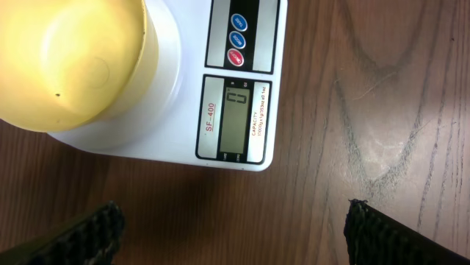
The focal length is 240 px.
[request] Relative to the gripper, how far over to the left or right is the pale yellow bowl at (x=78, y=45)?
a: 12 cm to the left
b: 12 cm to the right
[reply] a
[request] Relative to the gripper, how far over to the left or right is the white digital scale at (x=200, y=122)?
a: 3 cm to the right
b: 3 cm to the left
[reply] b
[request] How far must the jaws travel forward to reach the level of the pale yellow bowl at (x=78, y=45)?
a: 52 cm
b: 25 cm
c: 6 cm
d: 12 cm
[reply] d
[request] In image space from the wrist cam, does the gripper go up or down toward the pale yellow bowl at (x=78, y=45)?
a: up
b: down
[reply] a
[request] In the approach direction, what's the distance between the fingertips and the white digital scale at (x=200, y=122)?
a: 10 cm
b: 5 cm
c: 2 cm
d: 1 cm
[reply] a
